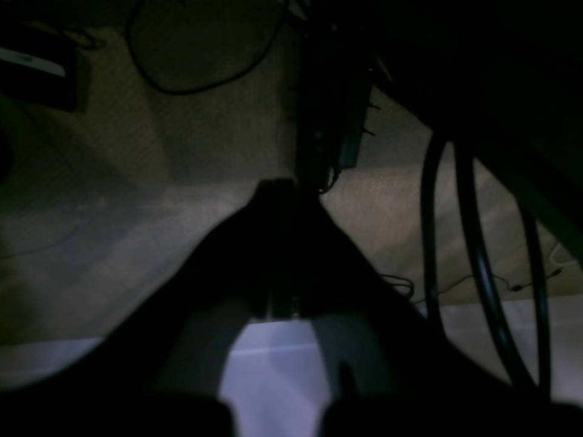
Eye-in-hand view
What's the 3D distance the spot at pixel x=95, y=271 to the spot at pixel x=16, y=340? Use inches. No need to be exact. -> about 22 in
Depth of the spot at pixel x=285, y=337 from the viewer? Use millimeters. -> about 1195 mm
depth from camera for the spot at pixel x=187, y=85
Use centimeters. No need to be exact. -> about 58 cm
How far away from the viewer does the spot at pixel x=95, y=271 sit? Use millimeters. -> about 896 mm
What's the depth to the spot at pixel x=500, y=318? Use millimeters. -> about 144 mm
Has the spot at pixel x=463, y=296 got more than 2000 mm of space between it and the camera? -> no
